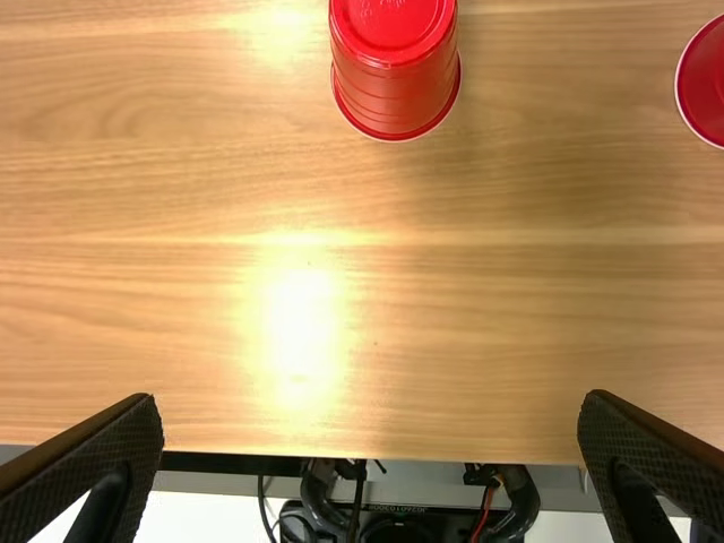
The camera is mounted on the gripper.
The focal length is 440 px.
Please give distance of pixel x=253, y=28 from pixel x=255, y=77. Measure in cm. 3.5 cm
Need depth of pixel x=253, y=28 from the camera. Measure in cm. 32.6 cm
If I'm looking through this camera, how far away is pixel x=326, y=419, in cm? 35.6 cm
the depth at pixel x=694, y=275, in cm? 32.2 cm
